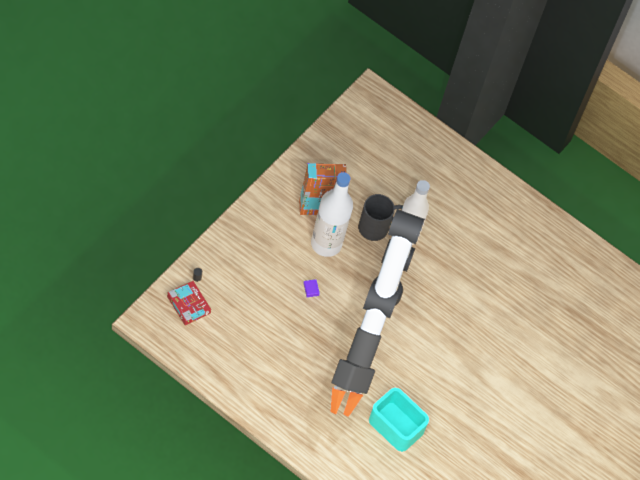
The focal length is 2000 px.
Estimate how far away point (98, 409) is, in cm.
545.9
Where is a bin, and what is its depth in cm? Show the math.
Position in the image: (398, 419)
Endpoints: (379, 400), (418, 439)
Span in the image = sqrt((418 - 379)^2 + (439 - 400)^2) = 55 px
Actual span: about 12.7 cm
Distance from the camera = focal length * actual span / span in the image = 2000 * 12.7 / 55 = 461.8 cm
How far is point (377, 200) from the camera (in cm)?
480.8
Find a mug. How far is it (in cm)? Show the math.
Position in the image: (376, 217)
Endpoints: (365, 237), (388, 197)
Span in the image = sqrt((388 - 365)^2 + (237 - 197)^2) = 46 px
Actual span: about 11.1 cm
Distance from the camera = focal length * actual span / span in the image = 2000 * 11.1 / 46 = 482.6 cm
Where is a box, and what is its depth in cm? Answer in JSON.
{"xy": [318, 185], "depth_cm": 472.8}
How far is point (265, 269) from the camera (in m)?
4.758
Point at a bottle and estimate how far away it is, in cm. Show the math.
Position in the image: (333, 218)
Endpoints: (318, 210), (349, 218)
Span in the image = sqrt((349 - 318)^2 + (218 - 210)^2) = 32 px
Actual span: about 7.4 cm
Distance from the camera = focal length * actual span / span in the image = 2000 * 7.4 / 32 = 462.5 cm
